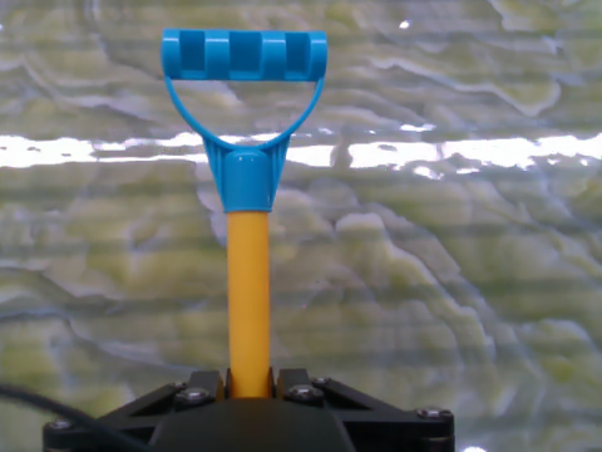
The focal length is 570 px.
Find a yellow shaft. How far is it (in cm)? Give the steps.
Location: (248, 230)
Edge pixels: (228, 305), (268, 304)
Size in the image = √((268 - 228)² + (305 - 304)²) = 40 px
Real size ≈ 1.1 cm
Depth = focal length × real size / size in the image = 570 × 1.1 / 40 = 15.7 cm
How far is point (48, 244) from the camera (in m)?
0.36
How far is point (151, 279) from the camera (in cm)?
35.0
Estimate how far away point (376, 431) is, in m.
0.12
